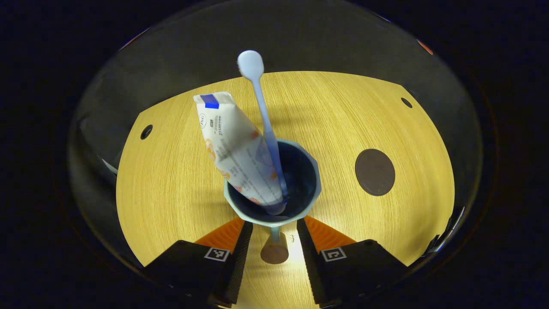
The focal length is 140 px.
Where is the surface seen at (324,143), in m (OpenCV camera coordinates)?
(0.106, -0.034, 0.271)

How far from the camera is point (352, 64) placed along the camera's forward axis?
0.309 metres

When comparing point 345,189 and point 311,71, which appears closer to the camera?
point 345,189

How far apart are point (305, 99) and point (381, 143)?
0.788 ft

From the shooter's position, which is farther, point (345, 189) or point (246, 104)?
point (246, 104)

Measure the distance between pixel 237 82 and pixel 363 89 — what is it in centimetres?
43.1

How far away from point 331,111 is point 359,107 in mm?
101

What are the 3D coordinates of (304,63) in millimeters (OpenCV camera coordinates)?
(95, -331, 322)

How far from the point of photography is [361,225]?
0.197 m

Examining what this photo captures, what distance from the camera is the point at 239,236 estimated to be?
0.300ft

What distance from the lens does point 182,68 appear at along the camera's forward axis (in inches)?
9.74

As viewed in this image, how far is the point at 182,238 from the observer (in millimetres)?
200

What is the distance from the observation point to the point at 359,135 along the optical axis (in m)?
0.275

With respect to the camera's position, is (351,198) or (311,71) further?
(311,71)

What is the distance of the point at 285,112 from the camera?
0.314 metres

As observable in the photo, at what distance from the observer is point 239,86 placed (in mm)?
368

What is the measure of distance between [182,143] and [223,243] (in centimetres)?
31.9

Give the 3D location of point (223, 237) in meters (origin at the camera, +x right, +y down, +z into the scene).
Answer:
(-0.040, 0.072, 0.087)

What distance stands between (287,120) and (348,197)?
228 millimetres

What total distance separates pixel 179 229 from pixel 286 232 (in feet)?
0.758

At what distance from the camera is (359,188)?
226 millimetres
